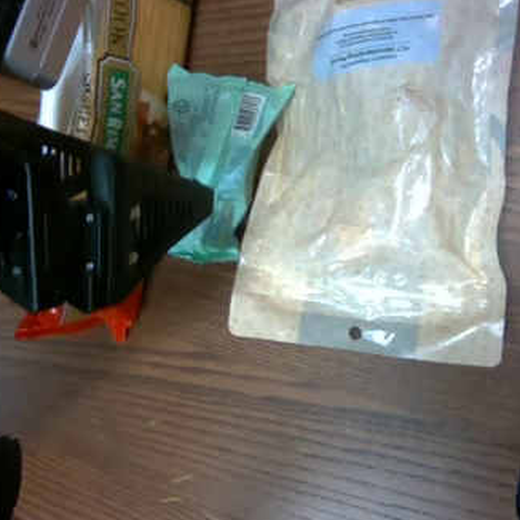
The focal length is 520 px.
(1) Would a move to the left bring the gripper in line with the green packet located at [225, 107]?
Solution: Yes.
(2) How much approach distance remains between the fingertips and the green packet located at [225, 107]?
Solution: 27.2 cm.
